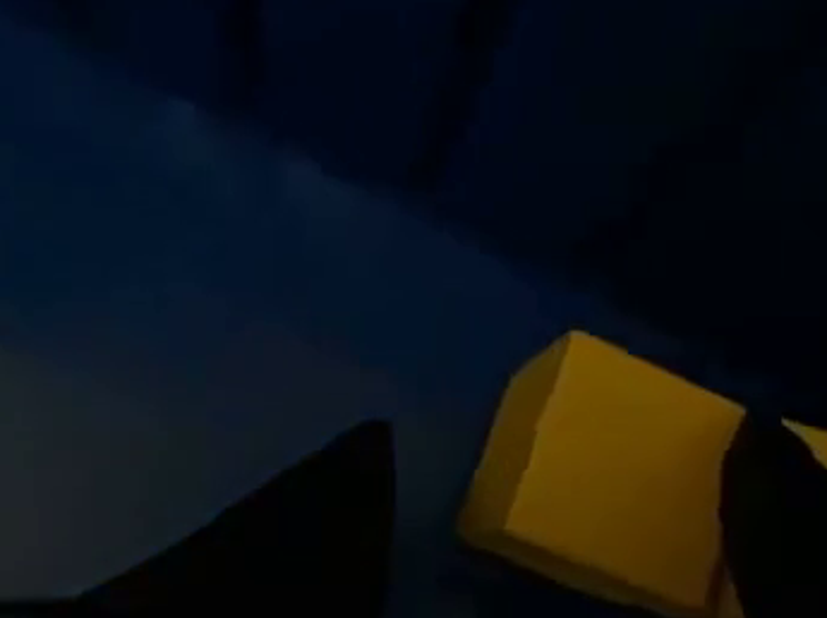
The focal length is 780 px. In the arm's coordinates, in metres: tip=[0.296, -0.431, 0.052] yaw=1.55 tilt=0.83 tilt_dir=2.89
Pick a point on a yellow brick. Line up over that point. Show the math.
Yellow brick: pixel (607, 470)
Where the gripper would land: (555, 460)
Offset right in the image ≈ 0.003 m
Offset up in the image ≈ -0.003 m
Image right, in the arm's axes = (cos(yaw), sin(yaw)) = (cos(1.55), sin(1.55)) = (0.021, 1.000)
Image up, in the arm's axes = (-sin(yaw), cos(yaw)) = (-1.000, 0.021)
Move = offset right · image right + offset up · image up = 0.003 · (0.021, 1.000) + (-0.003) · (-1.000, 0.021) = (0.003, 0.003) m
Target = tip + move = (0.296, -0.431) + (0.003, 0.003) = (0.299, -0.428) m
Distance to move = √(0.003² + 0.003²) = 0.004 m
Lined up before moving (within 0.02 m)? 0.004 < 0.02, so yes
